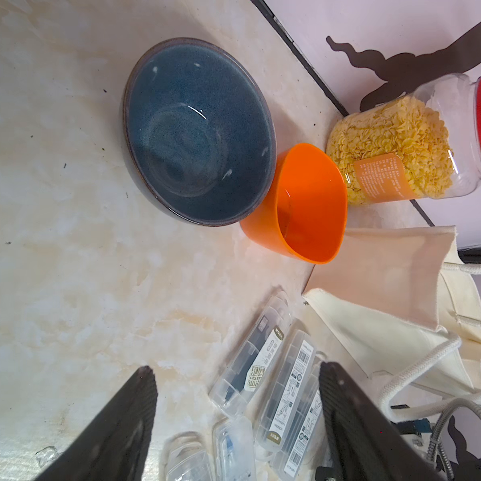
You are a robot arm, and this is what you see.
In the wrist camera image, pointing straight at the blue bowl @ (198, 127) requires the gripper to move up.
Ignoring sideways offset, the orange cup is ahead of the fingertips along the approach axis by 25cm.
Along the camera's viewing axis, the blue bowl is 27cm out.
The gripper's remaining advance to be level with the canvas bag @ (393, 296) is 17cm.
The lateral move that lines the hand up with the orange cup is 8cm right.
To bring the tool in line with the canvas bag, nudge it right.
To line up with the blue bowl, the gripper must shift left.
